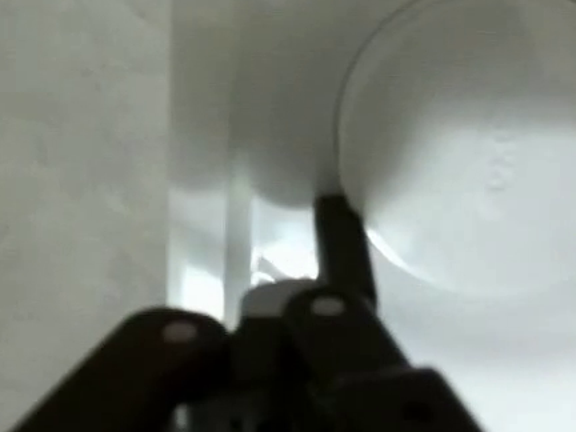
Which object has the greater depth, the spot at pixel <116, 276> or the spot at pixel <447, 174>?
The spot at pixel <116, 276> is the more distant one.
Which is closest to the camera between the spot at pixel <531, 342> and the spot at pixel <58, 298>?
I'd say the spot at pixel <531, 342>.
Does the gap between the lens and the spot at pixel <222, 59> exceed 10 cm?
Yes.
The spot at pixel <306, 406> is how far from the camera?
Around 11.7 cm.
